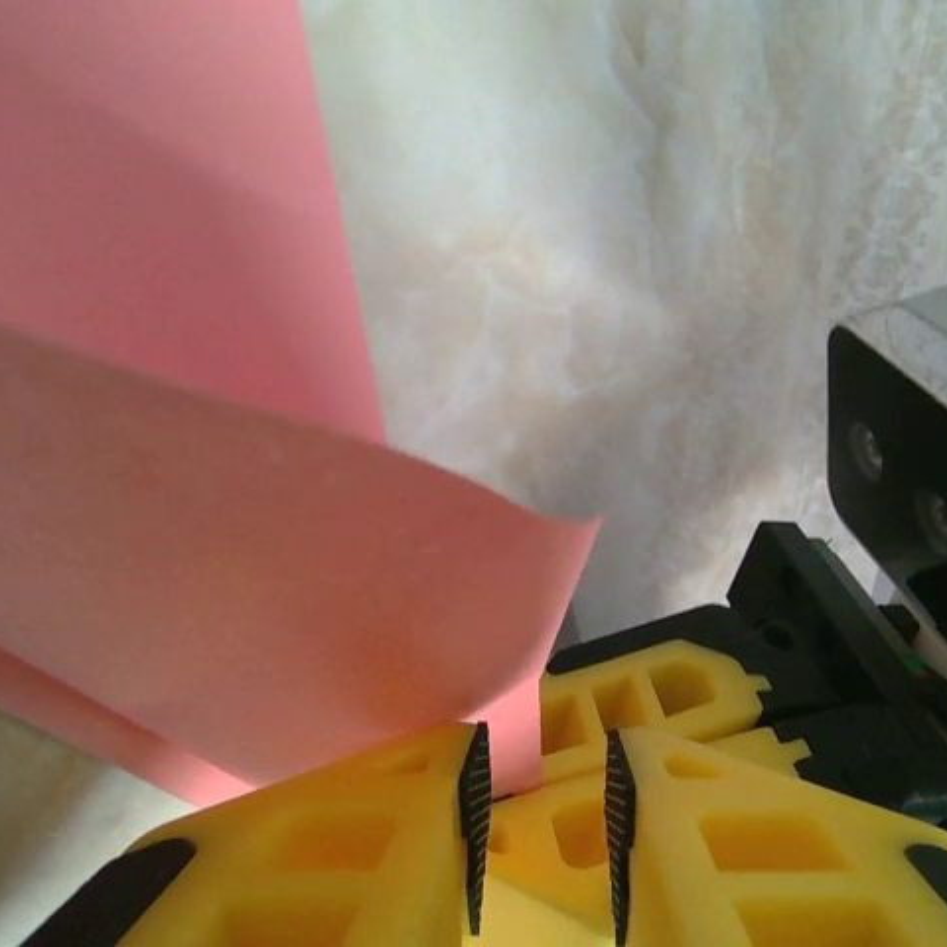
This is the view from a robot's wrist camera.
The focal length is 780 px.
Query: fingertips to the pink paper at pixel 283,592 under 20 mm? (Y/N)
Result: N
